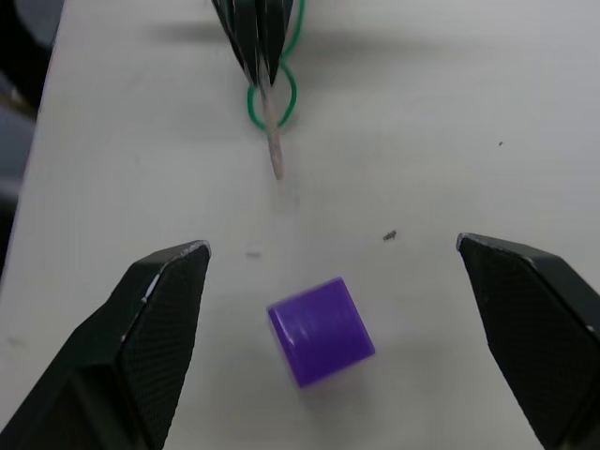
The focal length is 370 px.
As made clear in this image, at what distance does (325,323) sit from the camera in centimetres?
11.2

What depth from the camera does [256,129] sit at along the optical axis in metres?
0.160

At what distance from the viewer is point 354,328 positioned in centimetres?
11.2

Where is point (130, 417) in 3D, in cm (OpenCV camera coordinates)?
(-2.9, 3.4, 6.3)

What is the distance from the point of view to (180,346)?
0.079 m

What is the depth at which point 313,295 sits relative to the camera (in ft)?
0.389

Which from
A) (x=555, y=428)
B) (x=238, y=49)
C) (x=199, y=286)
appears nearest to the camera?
(x=555, y=428)

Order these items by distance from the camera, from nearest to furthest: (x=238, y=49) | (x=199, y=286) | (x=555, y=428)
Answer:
(x=555, y=428)
(x=199, y=286)
(x=238, y=49)

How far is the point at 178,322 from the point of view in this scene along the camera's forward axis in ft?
0.257

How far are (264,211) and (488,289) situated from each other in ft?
0.287

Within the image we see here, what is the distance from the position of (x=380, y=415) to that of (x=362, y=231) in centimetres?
6.6

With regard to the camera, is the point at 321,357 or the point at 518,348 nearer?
the point at 518,348

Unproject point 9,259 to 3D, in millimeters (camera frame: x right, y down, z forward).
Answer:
(-114, 14, 141)

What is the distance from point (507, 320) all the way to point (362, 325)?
44 millimetres

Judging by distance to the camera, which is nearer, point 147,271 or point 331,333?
point 147,271

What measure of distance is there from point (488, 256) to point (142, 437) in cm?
8.4

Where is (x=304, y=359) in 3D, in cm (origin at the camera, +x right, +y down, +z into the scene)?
(0.1, 4.0, 10.7)

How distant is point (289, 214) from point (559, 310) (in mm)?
101

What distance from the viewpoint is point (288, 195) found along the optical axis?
5.98 inches

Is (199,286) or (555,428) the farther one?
(199,286)

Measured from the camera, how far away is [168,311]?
72 mm

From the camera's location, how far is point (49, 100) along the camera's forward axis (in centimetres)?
17.3
